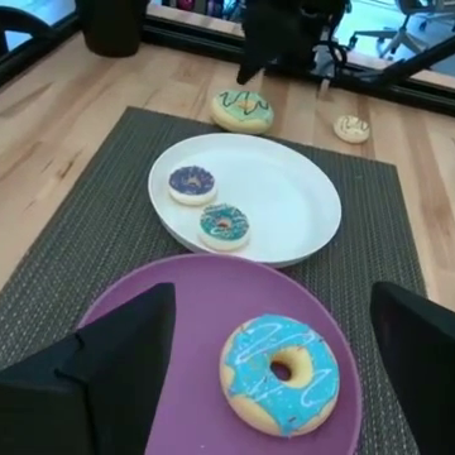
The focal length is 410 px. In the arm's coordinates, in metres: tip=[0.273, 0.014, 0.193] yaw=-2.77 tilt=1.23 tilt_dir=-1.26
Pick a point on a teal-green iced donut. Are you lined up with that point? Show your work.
Teal-green iced donut: at (225, 224)
Where the gripper would land, going straight down: below the image
Offset right in the image ~ 0.004 m
Offset up in the image ~ 0.222 m
Image right, in the arm's axes = (cos(yaw), sin(yaw)) = (cos(-2.77), sin(-2.77)) = (-0.932, -0.363)
Image up, in the arm's axes = (-sin(yaw), cos(yaw)) = (0.363, -0.932)
Move = offset right * image right + offset up * image up = 0.004 * (-0.932, -0.363) + 0.222 * (0.363, -0.932) = (0.077, -0.208) m
New position = tip + move = (0.273, 0.014) + (0.077, -0.208) = (0.350, -0.194) m
Length of the move = sqrt(0.077**2 + (-0.208)**2) = 0.222 m
Lined up (within 0.02 m)? 0.222 >= 0.02, so no
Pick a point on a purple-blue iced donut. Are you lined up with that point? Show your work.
Purple-blue iced donut: at (192, 181)
Where the gripper would land, going straight down: below the image
Offset right in the image ~ -0.032 m
Offset up in the image ~ 0.278 m
Image right, in the arm's axes = (cos(yaw), sin(yaw)) = (cos(-2.77), sin(-2.77)) = (-0.932, -0.363)
Image up, in the arm's axes = (-sin(yaw), cos(yaw)) = (0.363, -0.932)
Move = offset right * image right + offset up * image up = -0.032 * (-0.932, -0.363) + 0.278 * (0.363, -0.932) = (0.131, -0.247) m
New position = tip + move = (0.273, 0.014) + (0.131, -0.247) = (0.404, -0.233) m
Length of the move = sqrt(0.131**2 + (-0.247)**2) = 0.280 m
Lined up (within 0.02 m)? 0.280 >= 0.02, so no
